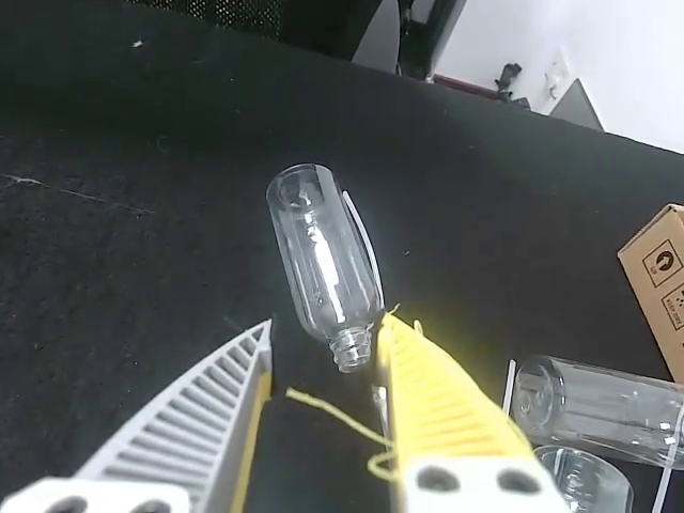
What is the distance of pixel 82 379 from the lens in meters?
0.231

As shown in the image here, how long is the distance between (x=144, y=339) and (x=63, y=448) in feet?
0.196

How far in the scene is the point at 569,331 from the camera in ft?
0.970

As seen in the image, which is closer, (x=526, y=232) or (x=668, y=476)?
(x=668, y=476)

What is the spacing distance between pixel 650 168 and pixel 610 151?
0.121 ft

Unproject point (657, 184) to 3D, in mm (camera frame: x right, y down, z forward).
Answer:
(277, -66, 425)

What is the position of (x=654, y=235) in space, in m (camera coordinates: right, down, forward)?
(0.203, -0.015, 0.315)

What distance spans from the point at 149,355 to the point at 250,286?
0.212 ft

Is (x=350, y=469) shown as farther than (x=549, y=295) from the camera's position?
No

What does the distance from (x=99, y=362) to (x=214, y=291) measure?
67mm

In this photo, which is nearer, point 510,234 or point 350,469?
point 350,469

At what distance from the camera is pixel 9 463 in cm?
20.2

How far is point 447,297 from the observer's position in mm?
302

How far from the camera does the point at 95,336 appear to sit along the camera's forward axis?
246 mm

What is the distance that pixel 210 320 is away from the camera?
0.260 m

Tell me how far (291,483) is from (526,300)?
0.600ft

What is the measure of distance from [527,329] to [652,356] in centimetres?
7.7

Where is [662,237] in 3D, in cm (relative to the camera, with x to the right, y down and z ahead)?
(20.3, -1.4, 30.8)

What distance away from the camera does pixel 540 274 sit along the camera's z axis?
0.328m

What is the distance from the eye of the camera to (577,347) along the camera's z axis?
288 mm

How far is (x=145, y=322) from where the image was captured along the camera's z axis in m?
0.254
